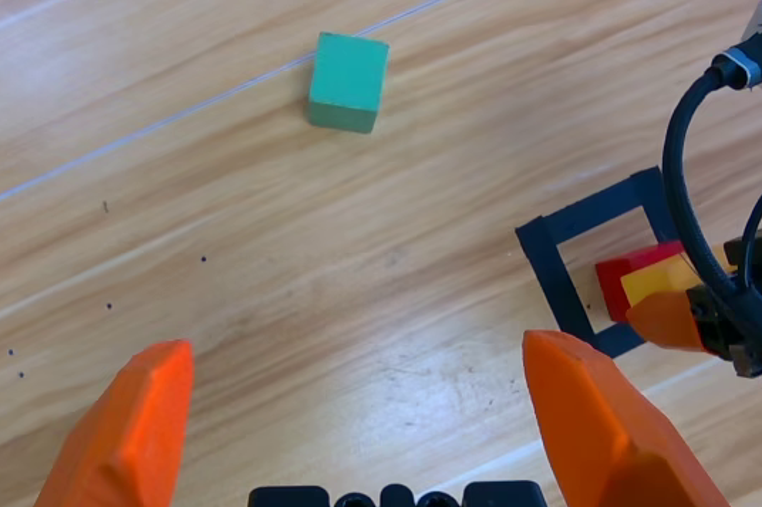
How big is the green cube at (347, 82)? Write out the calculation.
Physical span ~ 5.1 cm
Opposite edges: (340, 128), (355, 37)
Apparent span = sqrt((355 - 340)**2 + (128 - 37)**2) = 92 px
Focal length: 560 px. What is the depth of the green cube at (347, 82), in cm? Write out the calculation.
Distance = focal length * physical span / apparent span = 560 * 5.1 / 92 = 31.0 cm
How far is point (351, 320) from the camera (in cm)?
35.7
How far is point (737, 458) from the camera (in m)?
0.363
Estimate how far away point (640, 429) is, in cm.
9.4
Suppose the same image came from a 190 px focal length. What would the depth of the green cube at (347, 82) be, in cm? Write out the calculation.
Distance = focal length * physical span / apparent span = 190 * 5.1 / 92 = 10.5 cm
